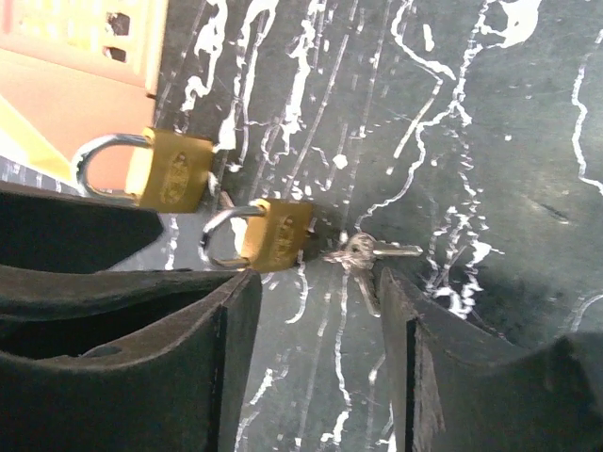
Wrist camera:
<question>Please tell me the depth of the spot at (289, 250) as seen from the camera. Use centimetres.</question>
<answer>around 20.2 centimeters</answer>
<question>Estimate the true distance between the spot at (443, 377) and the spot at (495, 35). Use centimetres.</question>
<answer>around 13.3 centimeters</answer>
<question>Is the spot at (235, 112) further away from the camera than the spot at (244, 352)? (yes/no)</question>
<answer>yes</answer>
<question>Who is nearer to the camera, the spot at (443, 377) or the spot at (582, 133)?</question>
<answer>the spot at (443, 377)</answer>
